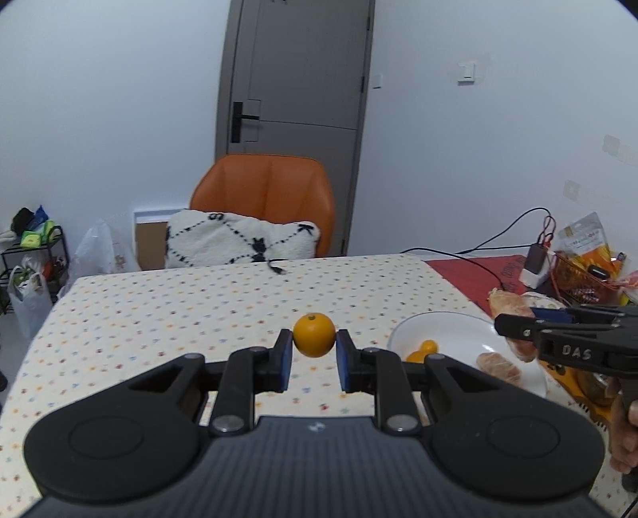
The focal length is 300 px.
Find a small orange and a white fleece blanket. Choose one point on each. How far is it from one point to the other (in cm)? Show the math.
Small orange: pixel (313, 331), depth ≈ 15.0 cm
White fleece blanket: pixel (198, 238), depth ≈ 82.5 cm
Difference in the image plane ≈ 36.4 cm
Depth difference = 82.5 - 15.0 = 67.5 cm
Total distance = sqrt(difference in the image plane^2 + depth difference^2) = sqrt(36.4^2 + 67.5^2) = 76.7 cm
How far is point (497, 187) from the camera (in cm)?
89.2
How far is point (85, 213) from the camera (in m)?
1.343
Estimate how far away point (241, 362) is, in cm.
9.4
